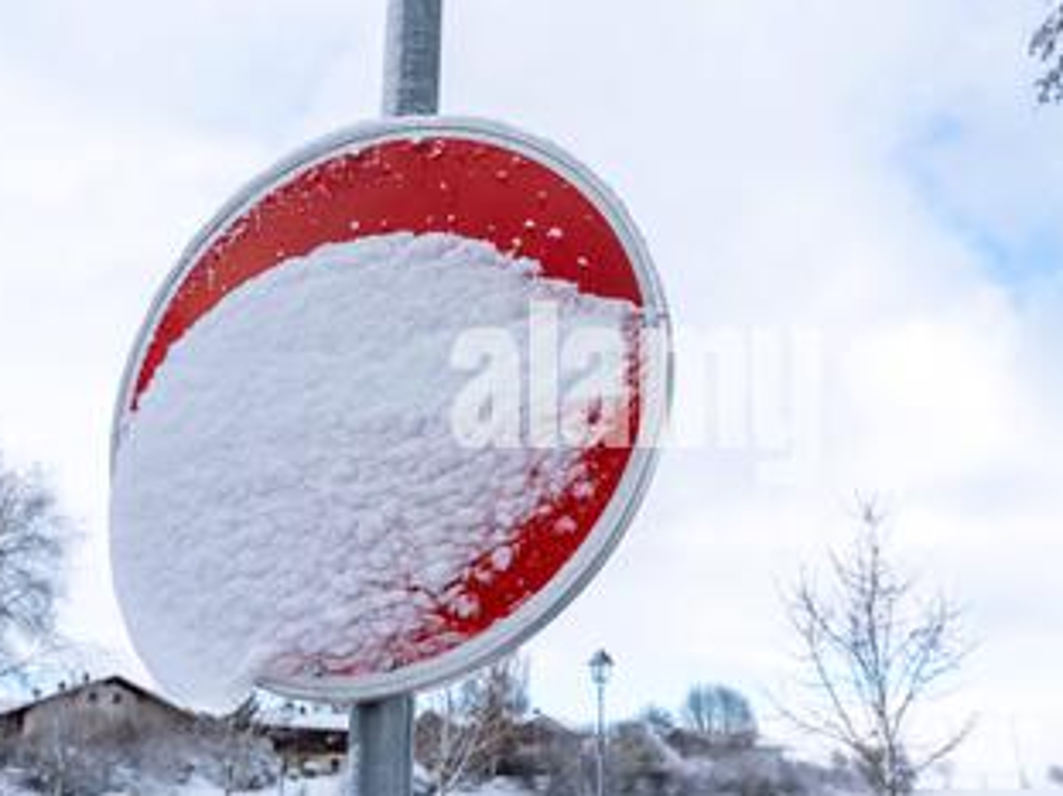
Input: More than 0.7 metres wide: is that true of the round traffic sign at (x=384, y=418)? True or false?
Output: False.
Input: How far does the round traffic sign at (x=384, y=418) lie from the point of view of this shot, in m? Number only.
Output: 1.35
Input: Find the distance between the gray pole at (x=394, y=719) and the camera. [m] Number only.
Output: 1.30
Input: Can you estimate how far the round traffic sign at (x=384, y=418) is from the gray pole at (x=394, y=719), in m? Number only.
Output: 0.30
